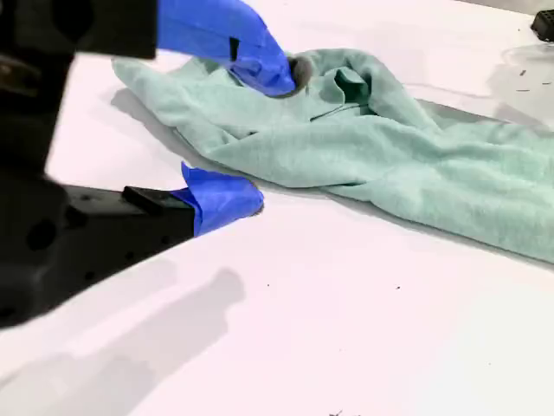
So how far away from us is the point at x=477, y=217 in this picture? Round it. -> 18 centimeters.
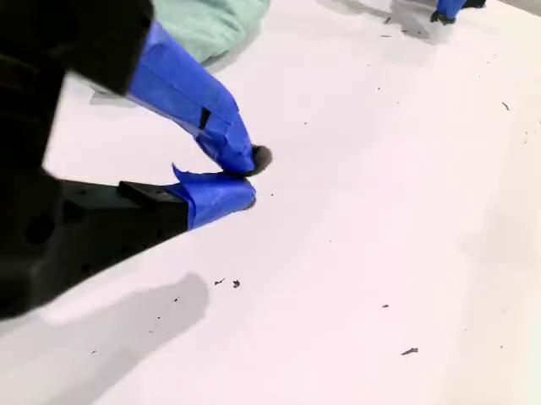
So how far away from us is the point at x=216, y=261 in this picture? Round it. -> 17 centimeters.
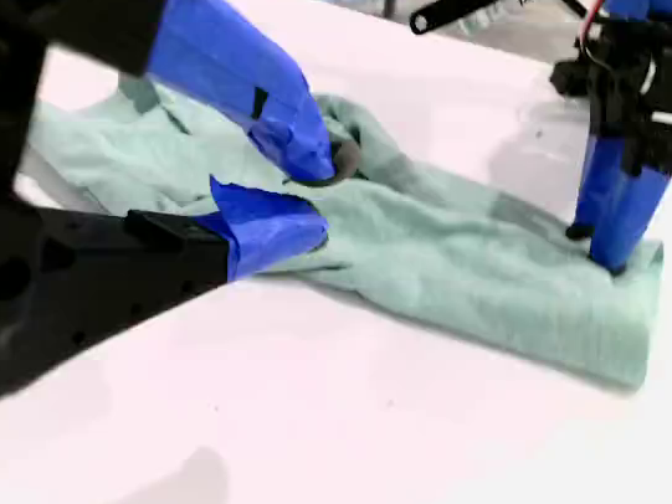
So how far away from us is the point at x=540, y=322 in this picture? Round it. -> 21 centimeters.
